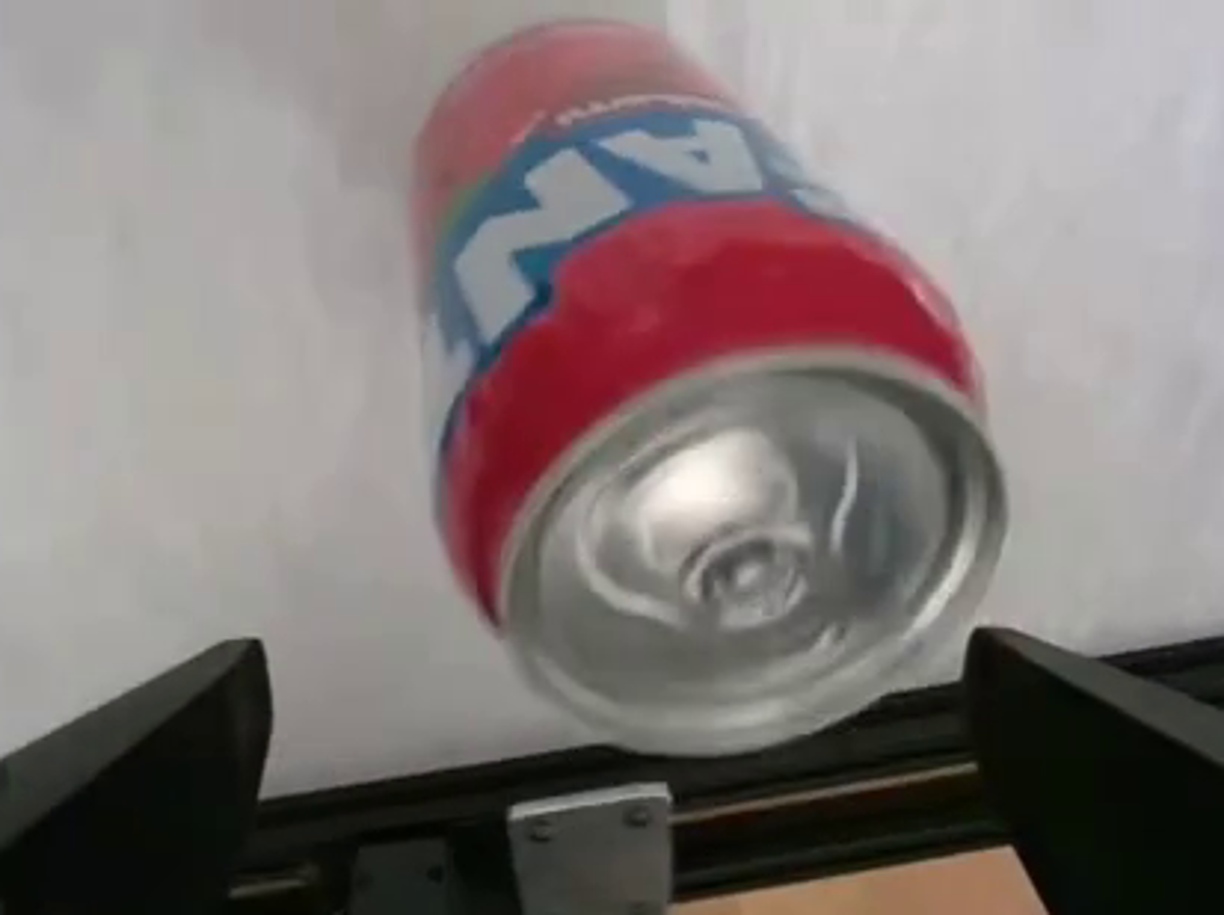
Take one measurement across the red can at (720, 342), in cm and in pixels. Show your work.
Physical size ≈ 5.3 cm
Edges: (446, 548), (868, 231)
Apparent size = √((868 - 446)² + (548 - 231)²) = 528 px
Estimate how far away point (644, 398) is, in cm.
8.6
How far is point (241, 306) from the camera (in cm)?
20.5
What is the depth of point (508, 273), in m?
0.10
